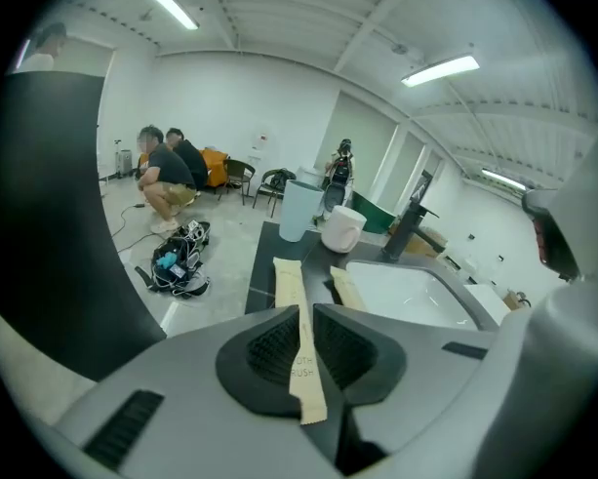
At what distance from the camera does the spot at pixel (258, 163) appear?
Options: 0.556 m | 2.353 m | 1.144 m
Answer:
2.353 m
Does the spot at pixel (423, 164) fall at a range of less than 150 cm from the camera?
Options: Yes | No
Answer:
No
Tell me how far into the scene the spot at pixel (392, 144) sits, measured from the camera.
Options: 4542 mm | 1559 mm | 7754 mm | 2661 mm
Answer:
2661 mm
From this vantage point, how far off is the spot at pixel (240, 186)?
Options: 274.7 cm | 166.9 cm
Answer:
274.7 cm
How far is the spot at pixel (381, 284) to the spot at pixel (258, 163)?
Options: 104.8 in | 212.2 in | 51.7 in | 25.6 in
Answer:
104.8 in
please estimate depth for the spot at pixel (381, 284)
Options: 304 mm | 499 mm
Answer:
304 mm
